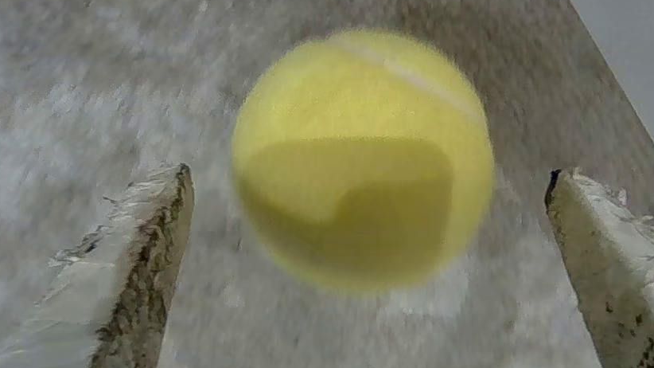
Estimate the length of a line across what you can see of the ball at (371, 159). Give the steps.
Actual size ~ 6.4 cm
Opposite edges: (235, 186), (488, 136)
Size in the image = sqrt((488 - 235)**2 + (186 - 136)**2) = 258 px
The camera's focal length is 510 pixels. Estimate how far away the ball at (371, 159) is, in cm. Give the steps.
Depth = focal length * actual size / size in the image = 510 * 6.4 / 258 = 12.7 cm
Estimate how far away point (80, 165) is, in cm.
18.3
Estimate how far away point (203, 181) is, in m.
0.18
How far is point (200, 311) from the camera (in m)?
0.20
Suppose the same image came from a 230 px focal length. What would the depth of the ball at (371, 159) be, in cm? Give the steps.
Depth = focal length * actual size / size in the image = 230 * 6.4 / 258 = 5.7 cm
